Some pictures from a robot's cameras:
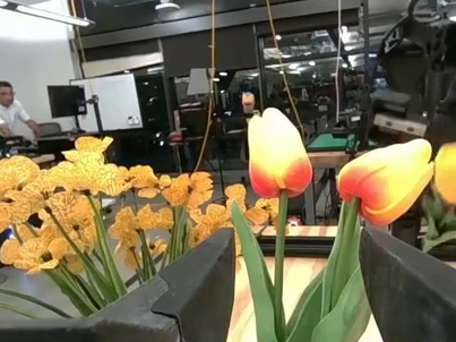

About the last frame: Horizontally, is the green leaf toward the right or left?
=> Right.
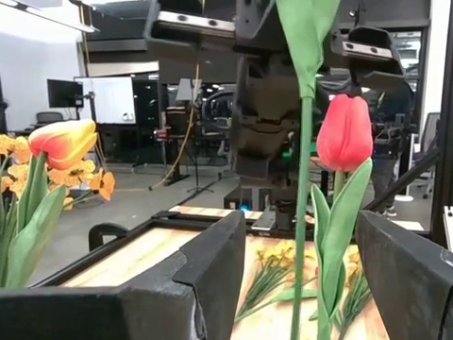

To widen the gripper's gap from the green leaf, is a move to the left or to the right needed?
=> Right.
